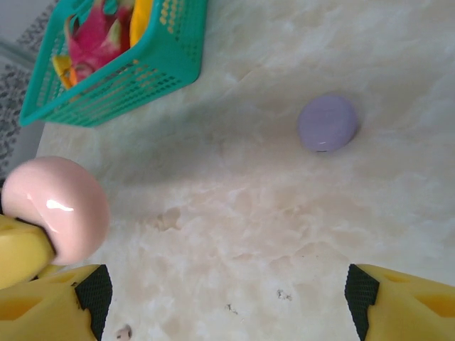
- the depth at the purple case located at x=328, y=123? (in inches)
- Maybe 8.9 in.
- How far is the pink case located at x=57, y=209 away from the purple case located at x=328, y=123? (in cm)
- I get 19.6 cm.
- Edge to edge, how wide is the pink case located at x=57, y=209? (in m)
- 0.028 m, roughly.
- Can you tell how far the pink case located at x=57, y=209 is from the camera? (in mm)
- I'd estimate 110 mm.
